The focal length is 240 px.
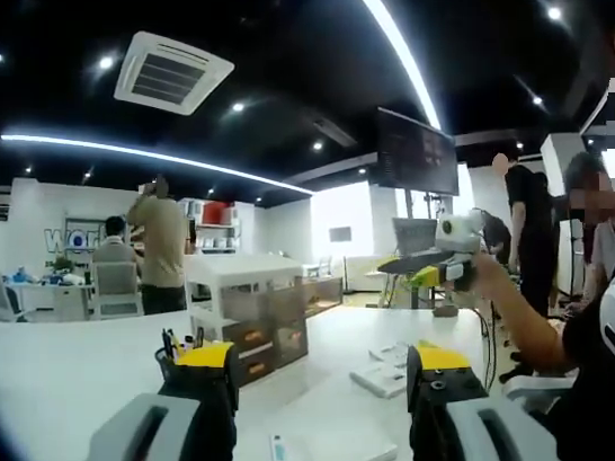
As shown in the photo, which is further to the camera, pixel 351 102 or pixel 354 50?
pixel 351 102

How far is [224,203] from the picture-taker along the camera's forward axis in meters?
5.888

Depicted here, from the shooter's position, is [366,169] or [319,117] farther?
[366,169]

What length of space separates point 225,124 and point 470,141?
3909mm

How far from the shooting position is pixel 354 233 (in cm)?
535.4

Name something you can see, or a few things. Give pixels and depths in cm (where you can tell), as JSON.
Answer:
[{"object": "black pen holder", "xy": [175, 356]}, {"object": "translucent drawer organiser", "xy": [260, 326], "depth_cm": 42.0}, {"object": "white desk", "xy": [60, 377]}]

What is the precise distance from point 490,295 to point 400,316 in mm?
481

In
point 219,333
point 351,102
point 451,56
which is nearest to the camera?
point 219,333

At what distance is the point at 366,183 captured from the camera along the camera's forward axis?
5368 millimetres

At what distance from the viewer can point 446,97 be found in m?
2.381

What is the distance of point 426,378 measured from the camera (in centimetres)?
6.6

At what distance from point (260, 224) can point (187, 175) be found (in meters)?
2.370

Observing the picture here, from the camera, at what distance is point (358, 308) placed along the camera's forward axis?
96.2cm

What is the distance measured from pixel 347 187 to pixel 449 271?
5462 mm

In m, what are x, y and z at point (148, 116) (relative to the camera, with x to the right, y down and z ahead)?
(-2.200, -1.544, 2.433)

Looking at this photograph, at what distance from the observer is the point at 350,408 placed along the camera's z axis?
11.46 inches

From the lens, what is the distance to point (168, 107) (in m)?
1.837

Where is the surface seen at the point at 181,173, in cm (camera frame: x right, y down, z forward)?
(-263.6, -119.6, 438.2)
